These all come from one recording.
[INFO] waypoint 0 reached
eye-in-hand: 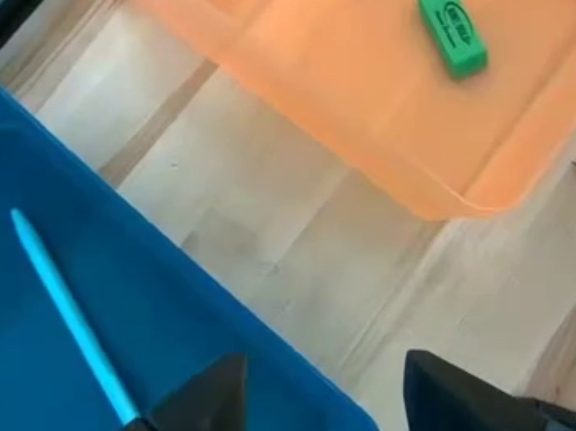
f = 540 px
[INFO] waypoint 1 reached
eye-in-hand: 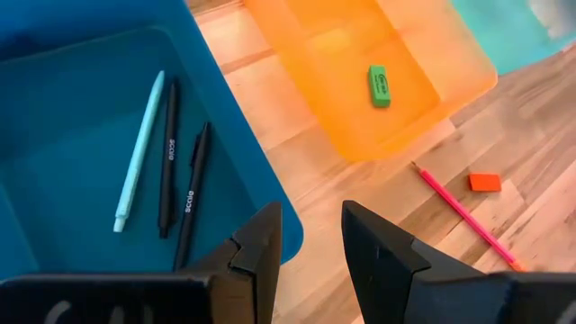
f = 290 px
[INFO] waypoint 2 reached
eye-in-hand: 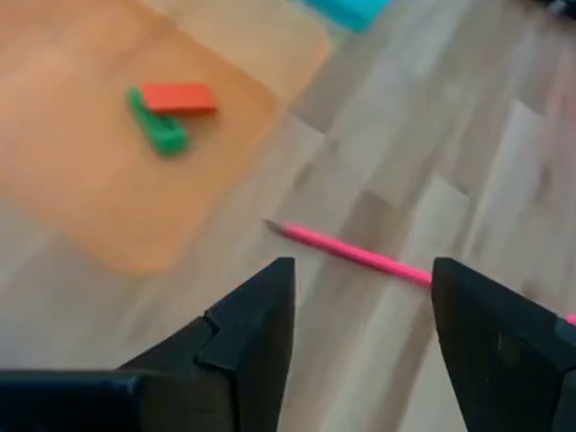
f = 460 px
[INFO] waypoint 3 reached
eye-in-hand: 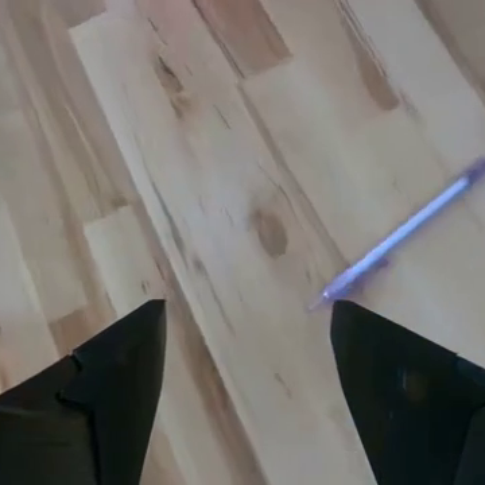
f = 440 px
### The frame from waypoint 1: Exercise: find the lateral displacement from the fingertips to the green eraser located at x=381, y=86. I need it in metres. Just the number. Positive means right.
0.09

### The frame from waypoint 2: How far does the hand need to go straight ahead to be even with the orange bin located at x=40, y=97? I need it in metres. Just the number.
0.18

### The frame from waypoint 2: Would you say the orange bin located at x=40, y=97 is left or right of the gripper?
left

